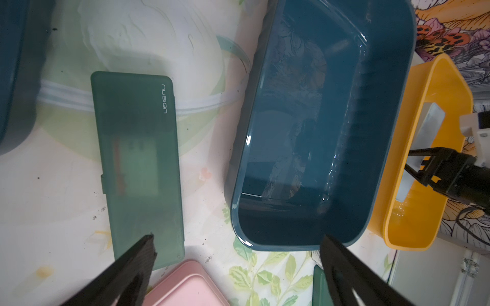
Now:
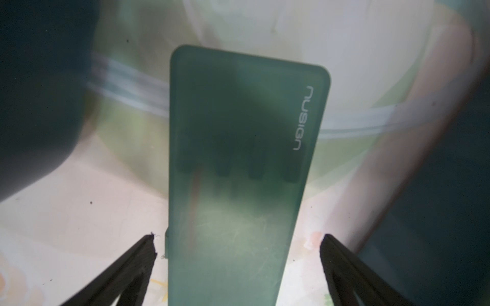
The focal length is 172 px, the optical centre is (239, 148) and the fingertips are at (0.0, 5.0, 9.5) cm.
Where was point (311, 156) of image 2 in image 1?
[175, 116]
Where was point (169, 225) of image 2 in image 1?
[103, 171]
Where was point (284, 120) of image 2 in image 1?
[155, 100]
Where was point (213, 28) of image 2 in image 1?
[114, 63]
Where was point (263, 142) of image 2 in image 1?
[148, 111]
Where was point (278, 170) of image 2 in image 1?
[161, 126]
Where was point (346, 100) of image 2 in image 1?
[195, 93]
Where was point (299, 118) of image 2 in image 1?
[162, 98]
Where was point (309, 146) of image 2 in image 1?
[172, 111]
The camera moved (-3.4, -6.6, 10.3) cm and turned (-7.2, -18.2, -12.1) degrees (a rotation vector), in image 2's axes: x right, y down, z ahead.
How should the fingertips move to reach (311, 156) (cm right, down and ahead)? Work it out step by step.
In image 1: (175, 116)
Lens distortion: small
With the camera's turn undone = (175, 116) rotated by (7.2, 18.2, 12.1) degrees = (241, 89)
Disparity in x = 241 − 311 = -70 px
Pixels from centre = 241 − 239 = 2 px
Depth = (focal length × move right − pixels from centre × move ahead) ÷ disparity = (172 × (-3.4) − 2 × 10.3) ÷ (-70) = (-584.8 − 20.6) ÷ (-70) = -605.4 ÷ (-70) = 8.6 cm
Right of the camera = (x − centre x) × depth ÷ focal length = (311 − 239) × 8.6 ÷ 172 = 3.6 cm
Down from the camera = (y − centre y) × depth ÷ focal length = (156 − 148) × 8.6 ÷ 172 = 0.4 cm
From the fingertips = (right, down, depth) − fingertips = (3.6, 0.4, 8.6) − (0.0, 5.0, 9.5) = (3.6, -4.6, -0.9) cm
Between the fingers? no
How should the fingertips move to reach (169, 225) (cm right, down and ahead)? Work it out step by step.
In image 1: (103, 171)
Lens distortion: small
With the camera's turn undone = (103, 171) rotated by (7.2, 18.2, 12.1) degrees = (176, 128)
Disparity in y = 128 − 225 = -97 px
Pixels from centre = 128 − 148 = -20 px
Depth = (focal length × move down − pixels from centre × move ahead) ÷ disparity = (172 × (-6.6) − (-20) × 10.3) ÷ (-97) = (-1135.2 − (-206)) ÷ (-97) = -929.2 ÷ (-97) = 9.6 cm
Right of the camera ≈ -3.9 cm
Down from the camera ≈ 4.1 cm
From the fingertips = (right, down, depth) − fingertips = (-3.9, 4.1, 9.6) − (0.0, 5.0, 9.5) = (-3.9, -0.9, 0.1) cm
Between the fingers? maybe
